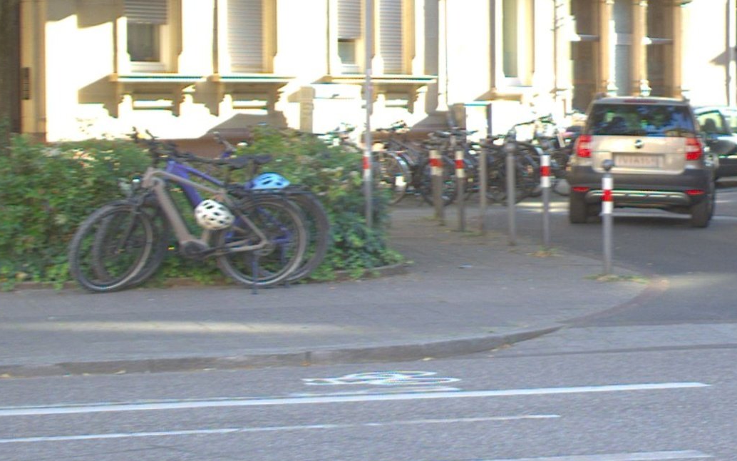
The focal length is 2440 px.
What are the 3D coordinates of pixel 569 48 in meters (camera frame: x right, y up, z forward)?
(3.64, 3.26, 44.08)

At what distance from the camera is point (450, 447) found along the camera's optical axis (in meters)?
11.0

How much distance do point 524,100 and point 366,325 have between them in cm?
2560

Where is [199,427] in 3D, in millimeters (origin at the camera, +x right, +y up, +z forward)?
(-817, -945, 11916)

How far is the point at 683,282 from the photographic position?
20.5 metres

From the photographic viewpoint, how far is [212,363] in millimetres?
15258

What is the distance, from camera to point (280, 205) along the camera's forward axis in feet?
62.0

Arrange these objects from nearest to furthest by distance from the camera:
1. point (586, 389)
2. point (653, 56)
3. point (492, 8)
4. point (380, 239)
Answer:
point (586, 389) → point (380, 239) → point (492, 8) → point (653, 56)

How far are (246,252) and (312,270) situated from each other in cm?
52

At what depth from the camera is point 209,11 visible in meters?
36.4

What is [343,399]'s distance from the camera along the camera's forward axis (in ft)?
43.5

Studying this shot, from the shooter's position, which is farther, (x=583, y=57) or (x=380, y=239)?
(x=583, y=57)

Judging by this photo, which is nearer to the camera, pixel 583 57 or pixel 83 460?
pixel 83 460

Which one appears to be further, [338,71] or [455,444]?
[338,71]

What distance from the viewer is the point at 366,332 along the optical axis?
656 inches

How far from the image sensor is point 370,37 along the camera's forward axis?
4240cm

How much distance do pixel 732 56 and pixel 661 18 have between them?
2.72 meters

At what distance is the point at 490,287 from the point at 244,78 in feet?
57.8

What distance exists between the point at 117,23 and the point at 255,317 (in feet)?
58.4

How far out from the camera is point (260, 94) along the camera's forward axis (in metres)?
37.3

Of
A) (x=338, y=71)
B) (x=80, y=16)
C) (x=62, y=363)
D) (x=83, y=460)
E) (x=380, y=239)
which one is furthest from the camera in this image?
(x=338, y=71)

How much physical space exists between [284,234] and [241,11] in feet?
59.9

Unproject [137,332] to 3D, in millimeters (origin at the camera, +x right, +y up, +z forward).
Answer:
(-1547, -677, 16541)
